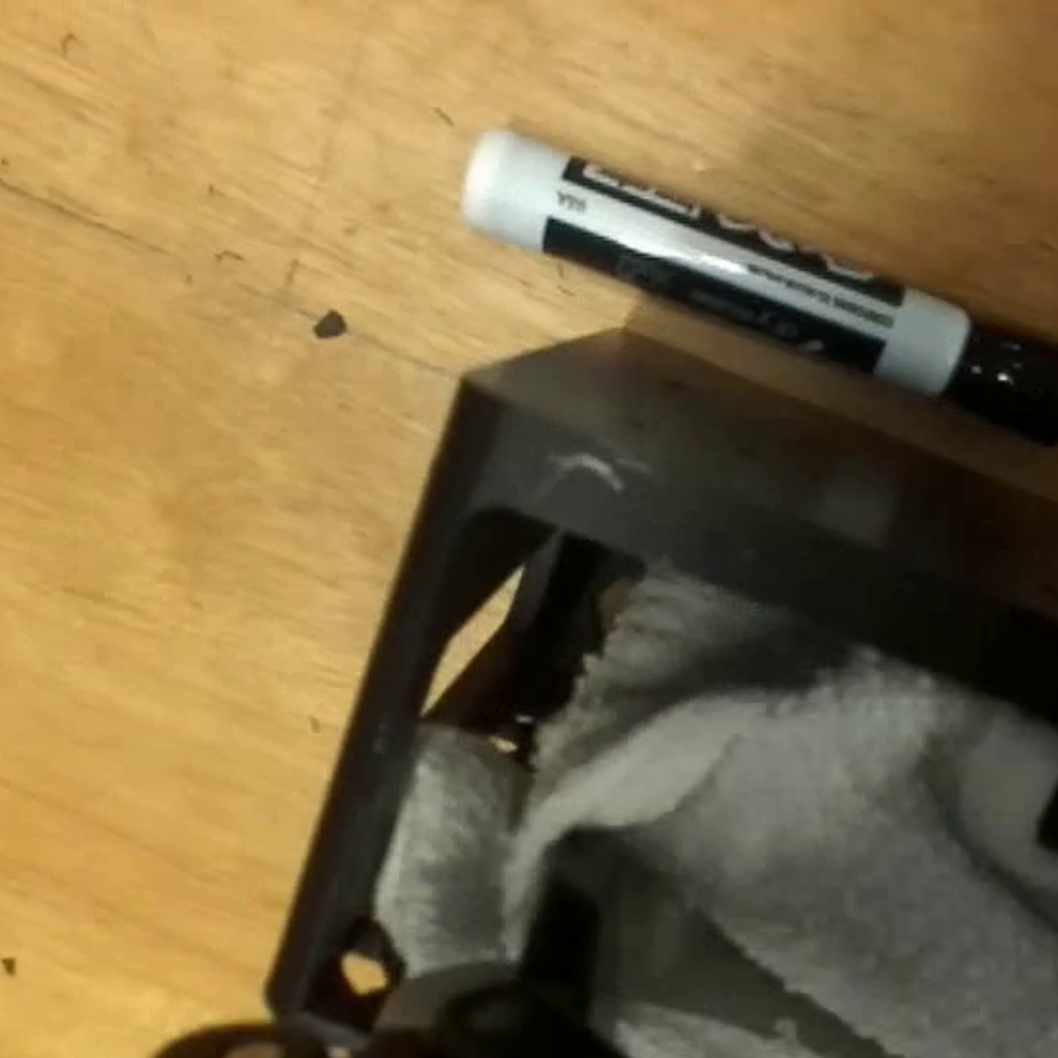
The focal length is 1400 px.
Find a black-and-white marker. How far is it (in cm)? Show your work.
Pixel: (547, 203)
Opposite edges: (767, 336), (801, 247)
Size in the image = √((801 − 767)² + (336 − 247)²) = 95 px
Actual size ≈ 1.6 cm
Distance from the camera = focal length × actual size / size in the image = 1400 × 1.6 / 95 = 23.6 cm
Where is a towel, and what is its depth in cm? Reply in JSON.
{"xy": [1039, 1047], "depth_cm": 14.7}
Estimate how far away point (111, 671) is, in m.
0.29
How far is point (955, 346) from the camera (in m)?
0.25
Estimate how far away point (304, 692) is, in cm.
29.3
